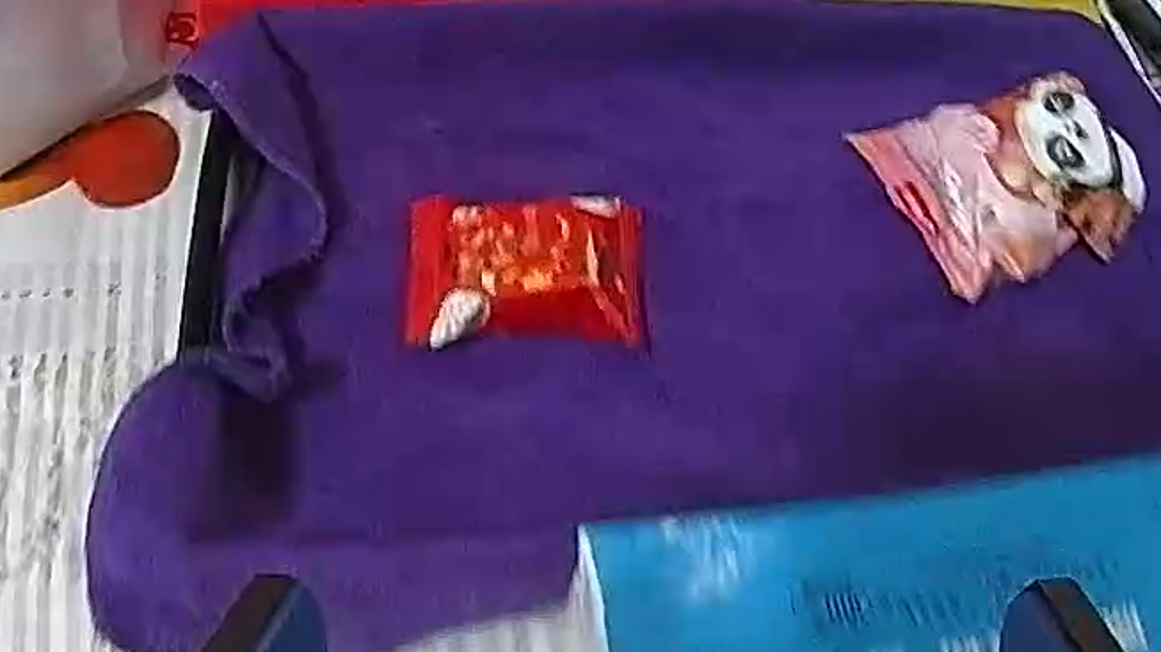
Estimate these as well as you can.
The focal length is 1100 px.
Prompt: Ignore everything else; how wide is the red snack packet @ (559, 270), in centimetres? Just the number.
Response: 3.8

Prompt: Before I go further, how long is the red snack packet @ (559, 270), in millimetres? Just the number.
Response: 67

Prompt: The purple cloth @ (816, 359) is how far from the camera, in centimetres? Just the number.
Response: 32.3

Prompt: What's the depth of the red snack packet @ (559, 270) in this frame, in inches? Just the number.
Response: 12.0

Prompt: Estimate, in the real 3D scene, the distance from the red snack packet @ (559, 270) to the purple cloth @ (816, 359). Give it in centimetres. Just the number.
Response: 8.1

